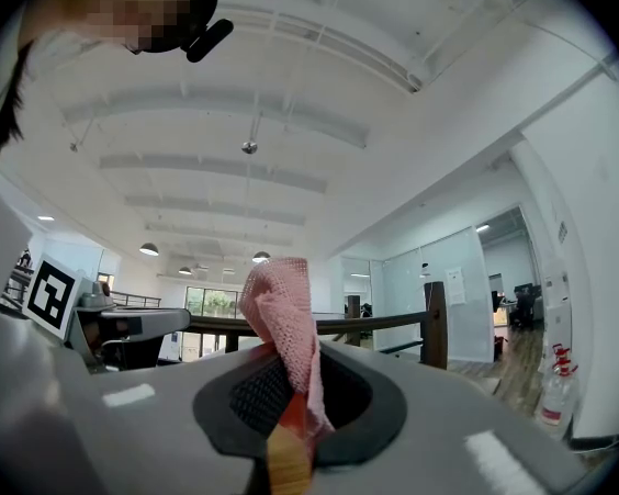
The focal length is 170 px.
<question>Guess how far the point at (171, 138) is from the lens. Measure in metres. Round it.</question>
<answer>About 2.3 m.</answer>
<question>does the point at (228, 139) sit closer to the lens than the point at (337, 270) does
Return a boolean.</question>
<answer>true</answer>
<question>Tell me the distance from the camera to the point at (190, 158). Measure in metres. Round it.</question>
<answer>About 2.8 m.</answer>
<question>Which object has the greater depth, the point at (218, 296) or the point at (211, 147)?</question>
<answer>The point at (218, 296) sits farther back.</answer>
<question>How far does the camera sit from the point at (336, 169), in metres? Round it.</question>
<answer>I'd say 3.3 m.</answer>
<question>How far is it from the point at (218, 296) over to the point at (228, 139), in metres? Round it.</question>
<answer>I'd say 5.9 m.</answer>
